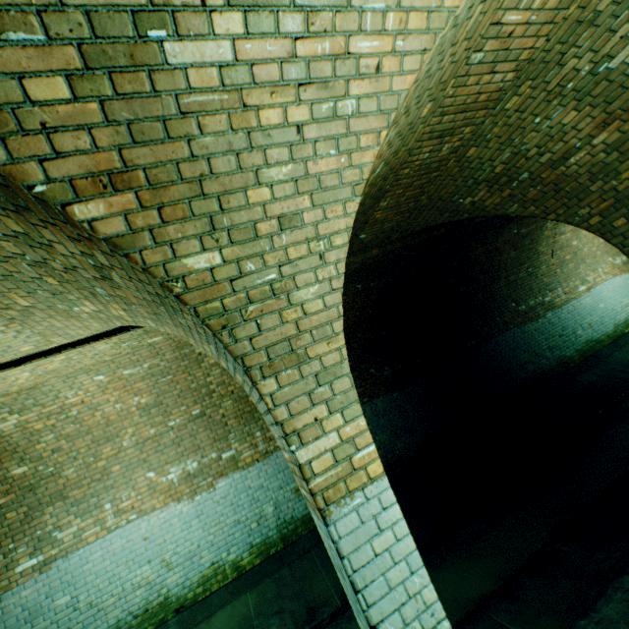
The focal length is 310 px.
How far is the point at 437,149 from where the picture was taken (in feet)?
11.6

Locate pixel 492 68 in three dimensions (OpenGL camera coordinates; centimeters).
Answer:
(155, 214, -273)

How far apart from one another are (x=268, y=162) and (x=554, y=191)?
4.26m

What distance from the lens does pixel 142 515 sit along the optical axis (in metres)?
5.64

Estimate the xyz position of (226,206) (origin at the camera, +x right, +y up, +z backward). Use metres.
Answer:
(-0.49, 0.60, -1.76)

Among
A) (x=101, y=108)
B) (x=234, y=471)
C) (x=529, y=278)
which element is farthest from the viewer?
(x=529, y=278)

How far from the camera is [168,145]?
60.4 inches

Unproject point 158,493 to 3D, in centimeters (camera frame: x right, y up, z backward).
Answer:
(-287, -330, -579)

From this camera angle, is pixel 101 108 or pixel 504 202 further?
pixel 504 202

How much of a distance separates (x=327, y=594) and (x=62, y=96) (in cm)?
659

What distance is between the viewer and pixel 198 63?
1.43 meters

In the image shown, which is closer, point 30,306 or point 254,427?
point 30,306

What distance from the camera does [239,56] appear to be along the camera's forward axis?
1.49 metres

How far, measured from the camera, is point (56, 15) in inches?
45.9

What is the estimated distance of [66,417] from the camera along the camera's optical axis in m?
5.20

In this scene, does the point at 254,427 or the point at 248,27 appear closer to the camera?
the point at 248,27

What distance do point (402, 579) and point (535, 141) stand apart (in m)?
4.54

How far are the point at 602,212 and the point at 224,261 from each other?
4884 mm

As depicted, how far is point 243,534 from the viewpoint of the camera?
5902mm

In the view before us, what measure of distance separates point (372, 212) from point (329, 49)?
271 cm

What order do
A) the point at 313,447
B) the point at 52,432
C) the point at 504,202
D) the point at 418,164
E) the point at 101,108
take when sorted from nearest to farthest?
the point at 101,108 < the point at 313,447 < the point at 418,164 < the point at 504,202 < the point at 52,432

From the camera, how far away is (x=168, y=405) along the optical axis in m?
5.93

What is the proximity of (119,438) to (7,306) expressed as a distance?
3788 mm
